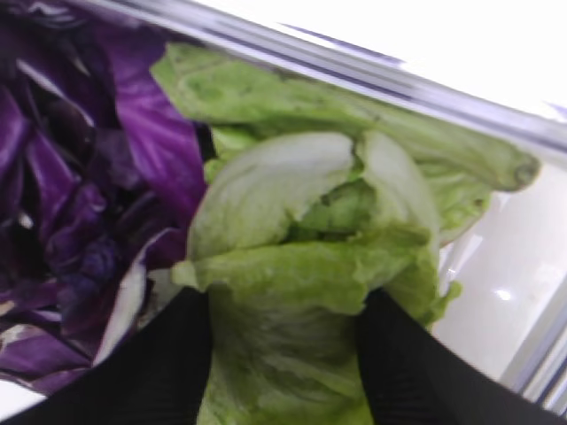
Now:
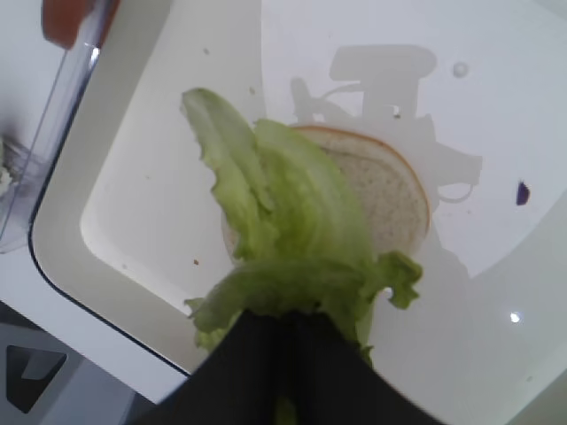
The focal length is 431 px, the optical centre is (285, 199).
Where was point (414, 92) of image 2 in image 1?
out of view
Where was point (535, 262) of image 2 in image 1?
out of view
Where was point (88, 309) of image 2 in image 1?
out of view
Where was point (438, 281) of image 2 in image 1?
out of view
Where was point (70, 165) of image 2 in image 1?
out of view
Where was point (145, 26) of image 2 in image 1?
out of view
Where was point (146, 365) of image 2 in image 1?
out of view
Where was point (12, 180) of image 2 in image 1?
out of view
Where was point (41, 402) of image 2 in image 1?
out of view
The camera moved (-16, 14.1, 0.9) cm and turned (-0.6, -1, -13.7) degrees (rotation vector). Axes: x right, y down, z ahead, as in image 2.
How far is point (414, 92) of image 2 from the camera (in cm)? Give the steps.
Same point in image 1: out of view, so can't triangulate
Estimated depth ≈ 17.6 cm
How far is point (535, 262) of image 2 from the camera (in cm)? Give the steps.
Same point in image 1: out of view, so can't triangulate
Estimated depth ≈ 18.5 cm
